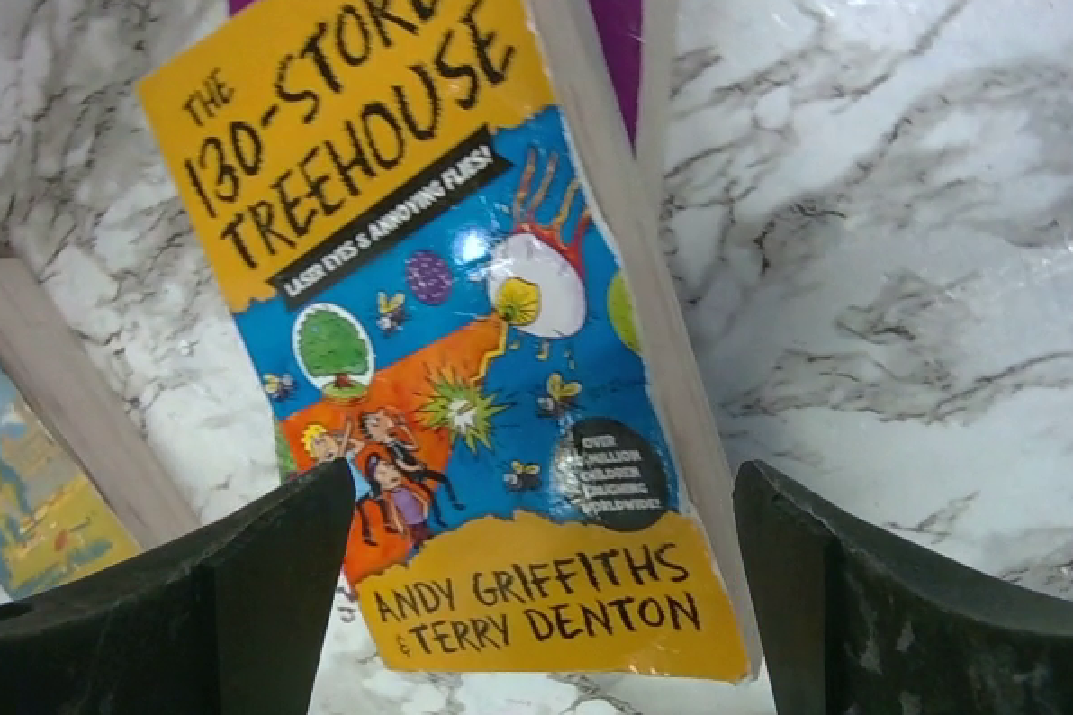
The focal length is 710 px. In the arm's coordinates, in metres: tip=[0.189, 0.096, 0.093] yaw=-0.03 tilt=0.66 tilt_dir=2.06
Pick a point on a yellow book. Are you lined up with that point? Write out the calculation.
Yellow book: pixel (458, 316)
Going straight down, the gripper lands at: (587, 434)
Gap right in the image ~ -0.036 m
Gap up in the image ~ 0.027 m
Image right, in the arm's axes = (cos(yaw), sin(yaw)) = (cos(-0.03), sin(-0.03)) = (1.000, -0.030)
Image up, in the arm's axes = (-sin(yaw), cos(yaw)) = (0.030, 1.000)
Move = gap right * image right + gap up * image up = -0.036 * (1.000, -0.030) + 0.027 * (0.030, 1.000) = (-0.035, 0.028) m
New position = tip + move = (0.189, 0.096) + (-0.035, 0.028) = (0.154, 0.124) m
Length of the move = sqrt((-0.035)**2 + 0.028**2) = 0.045 m
Lined up (within 0.02 m)? 0.045 >= 0.02, so no
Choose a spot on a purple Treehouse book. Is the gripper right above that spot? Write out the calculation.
Purple Treehouse book: pixel (622, 51)
Going straight down, the gripper lands at: (587, 434)
Gap right in the image ~ 0.003 m
Gap up in the image ~ 0.088 m
Image right, in the arm's axes = (cos(yaw), sin(yaw)) = (cos(-0.03), sin(-0.03)) = (1.000, -0.030)
Image up, in the arm's axes = (-sin(yaw), cos(yaw)) = (0.030, 1.000)
Move = gap right * image right + gap up * image up = 0.003 * (1.000, -0.030) + 0.088 * (0.030, 1.000) = (0.006, 0.088) m
New position = tip + move = (0.189, 0.096) + (0.006, 0.088) = (0.195, 0.184) m
Length of the move = sqrt(0.006**2 + 0.088**2) = 0.088 m
Lined up (within 0.02 m)? 0.088 >= 0.02, so no
